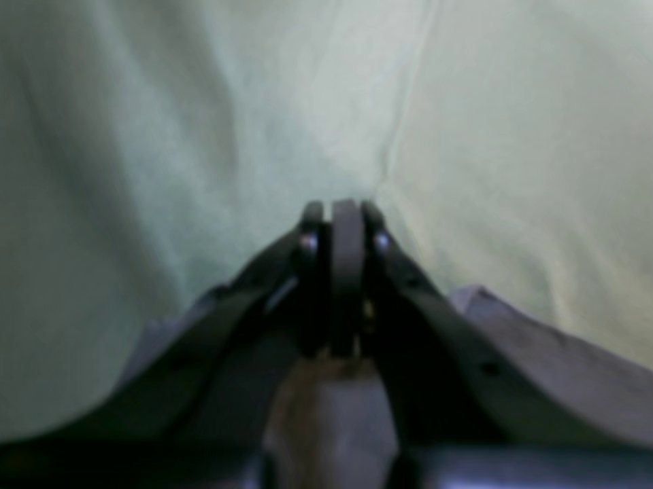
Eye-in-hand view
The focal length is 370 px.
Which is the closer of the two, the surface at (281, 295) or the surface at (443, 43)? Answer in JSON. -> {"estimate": "surface at (281, 295)"}
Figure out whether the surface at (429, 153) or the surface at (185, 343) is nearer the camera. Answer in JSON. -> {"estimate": "surface at (185, 343)"}
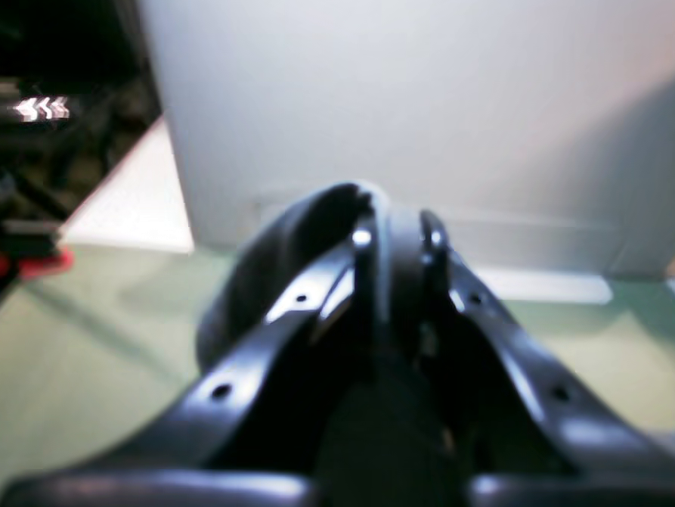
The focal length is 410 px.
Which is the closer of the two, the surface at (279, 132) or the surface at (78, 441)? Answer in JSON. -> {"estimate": "surface at (78, 441)"}
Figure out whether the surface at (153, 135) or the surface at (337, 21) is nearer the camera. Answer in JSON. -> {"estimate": "surface at (337, 21)"}
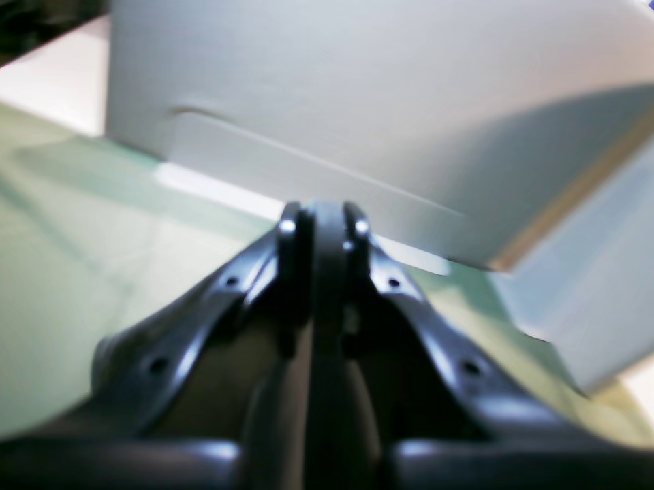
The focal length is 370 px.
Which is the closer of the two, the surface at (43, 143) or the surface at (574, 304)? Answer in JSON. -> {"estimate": "surface at (43, 143)"}
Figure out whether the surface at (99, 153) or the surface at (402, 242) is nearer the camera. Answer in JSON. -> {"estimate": "surface at (99, 153)"}
